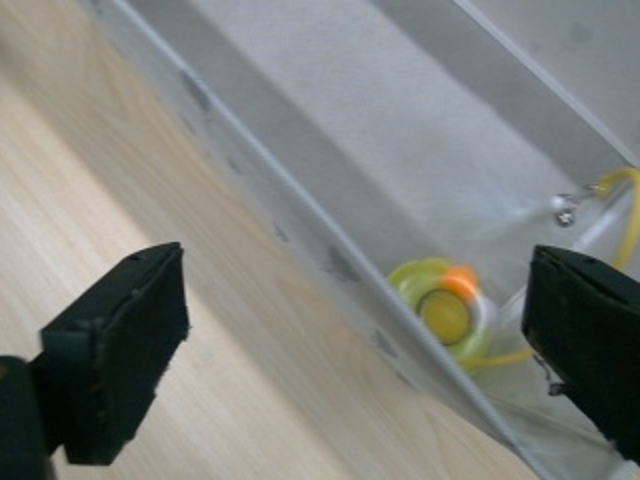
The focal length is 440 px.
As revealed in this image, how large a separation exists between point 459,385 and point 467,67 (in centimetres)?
32.0

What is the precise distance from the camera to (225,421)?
337 mm

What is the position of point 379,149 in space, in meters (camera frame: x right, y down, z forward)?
(0.050, -0.078, 0.373)

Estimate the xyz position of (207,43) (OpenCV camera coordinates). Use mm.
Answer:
(-103, -179, 392)

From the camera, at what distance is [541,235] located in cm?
35.8

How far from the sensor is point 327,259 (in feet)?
0.624

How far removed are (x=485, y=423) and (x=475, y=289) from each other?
0.497 ft

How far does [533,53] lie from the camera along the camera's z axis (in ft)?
1.249

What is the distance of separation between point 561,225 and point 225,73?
12.44 inches

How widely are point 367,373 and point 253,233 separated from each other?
146 millimetres

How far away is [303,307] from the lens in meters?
0.353

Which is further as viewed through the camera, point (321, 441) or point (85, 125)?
point (85, 125)

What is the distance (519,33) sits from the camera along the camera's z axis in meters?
0.380

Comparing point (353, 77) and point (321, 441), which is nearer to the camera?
point (321, 441)

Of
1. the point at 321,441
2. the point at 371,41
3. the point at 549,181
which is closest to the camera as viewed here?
the point at 321,441

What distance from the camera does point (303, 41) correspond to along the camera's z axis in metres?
0.393

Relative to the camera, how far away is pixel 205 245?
1.192ft

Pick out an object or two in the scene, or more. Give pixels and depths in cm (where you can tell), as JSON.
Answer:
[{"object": "thin yellow cord", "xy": [635, 201]}, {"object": "blurred round yellow-green toy", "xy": [441, 305], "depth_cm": 30.0}, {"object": "bin", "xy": [453, 111], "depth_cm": 38.0}]
